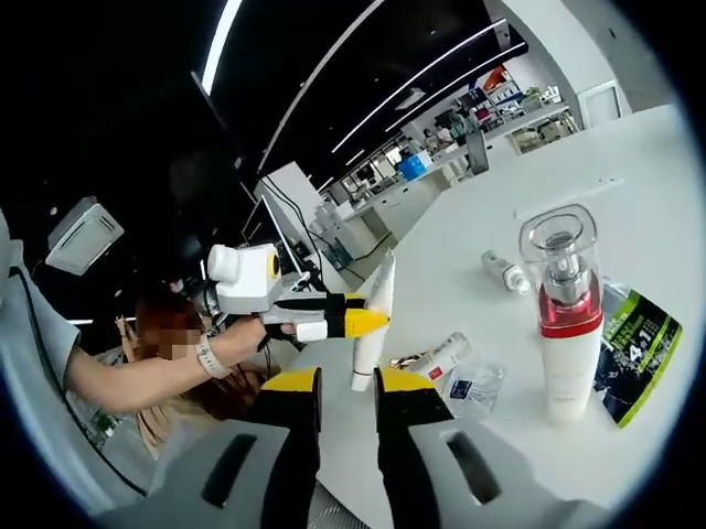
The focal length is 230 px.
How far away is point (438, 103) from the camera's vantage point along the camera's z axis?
4.214 metres

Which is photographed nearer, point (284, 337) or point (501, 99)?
point (284, 337)

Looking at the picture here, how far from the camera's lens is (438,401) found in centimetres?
7.4

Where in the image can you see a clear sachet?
(474, 388)

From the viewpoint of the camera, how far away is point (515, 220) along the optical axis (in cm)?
39.4

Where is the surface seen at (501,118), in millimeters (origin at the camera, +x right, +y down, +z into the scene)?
(2998, -2887, 3181)

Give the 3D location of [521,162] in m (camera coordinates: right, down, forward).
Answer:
(0.655, -0.389, 0.645)

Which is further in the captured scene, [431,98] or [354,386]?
[431,98]

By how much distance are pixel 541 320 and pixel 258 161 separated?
4596 millimetres

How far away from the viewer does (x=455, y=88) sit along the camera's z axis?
152.53 inches

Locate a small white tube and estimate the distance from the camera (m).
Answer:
(437, 359), 0.231 m

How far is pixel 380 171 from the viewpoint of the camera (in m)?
5.197

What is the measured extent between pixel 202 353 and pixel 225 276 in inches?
4.20

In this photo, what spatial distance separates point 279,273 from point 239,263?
6.1 cm

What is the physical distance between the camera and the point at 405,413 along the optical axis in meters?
0.070

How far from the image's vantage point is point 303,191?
4.247 m

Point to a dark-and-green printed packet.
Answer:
(638, 355)

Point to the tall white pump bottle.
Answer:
(569, 331)

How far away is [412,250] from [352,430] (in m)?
0.526

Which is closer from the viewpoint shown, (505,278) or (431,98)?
(505,278)

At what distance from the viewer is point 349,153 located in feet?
17.371
